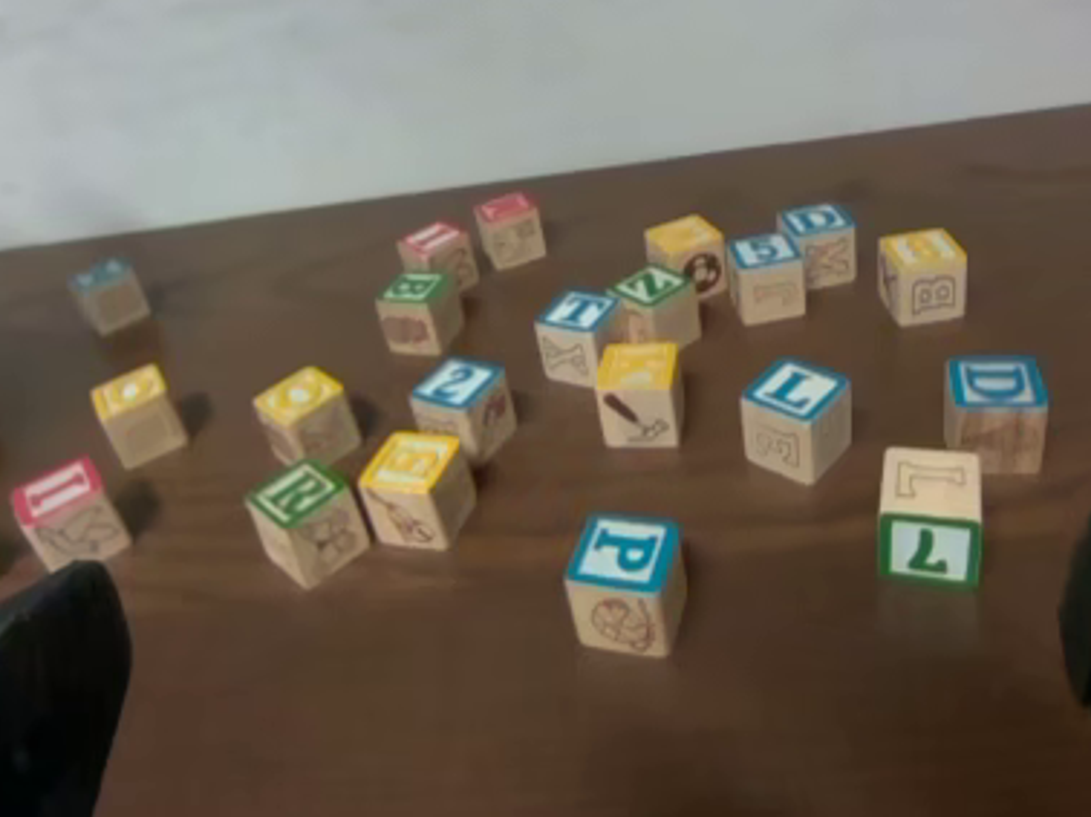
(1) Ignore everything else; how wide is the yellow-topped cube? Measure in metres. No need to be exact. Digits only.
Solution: 0.04
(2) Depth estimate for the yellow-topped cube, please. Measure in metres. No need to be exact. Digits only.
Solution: 0.33
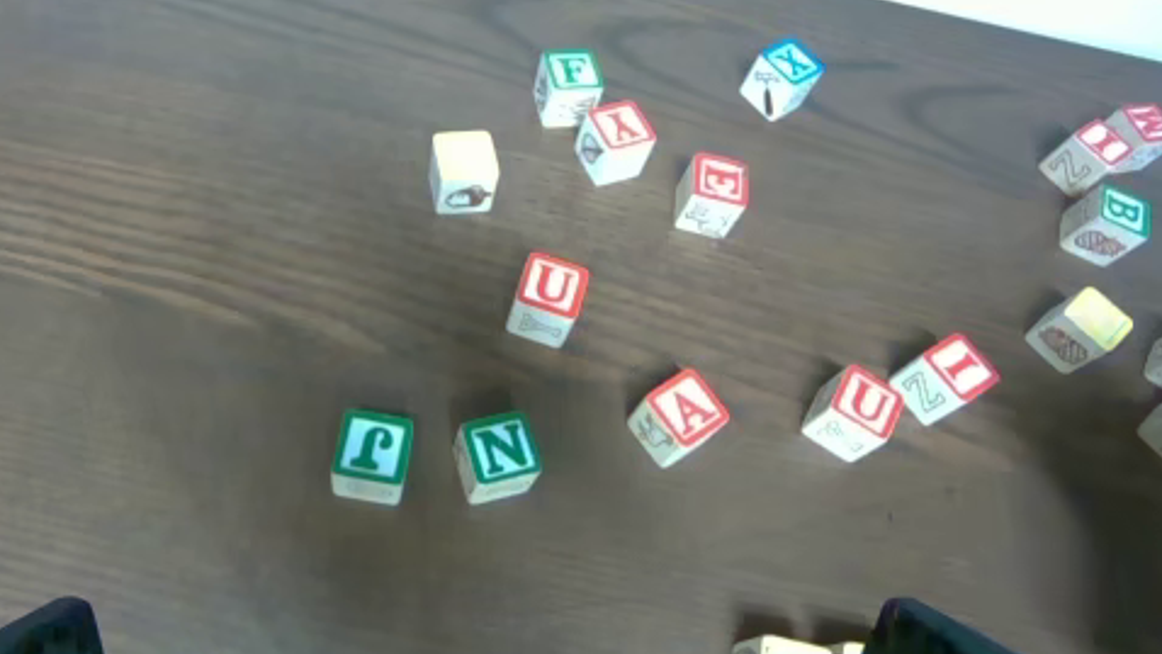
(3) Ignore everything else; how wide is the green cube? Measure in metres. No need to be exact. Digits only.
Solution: 0.03
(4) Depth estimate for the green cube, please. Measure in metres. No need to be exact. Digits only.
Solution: 0.33
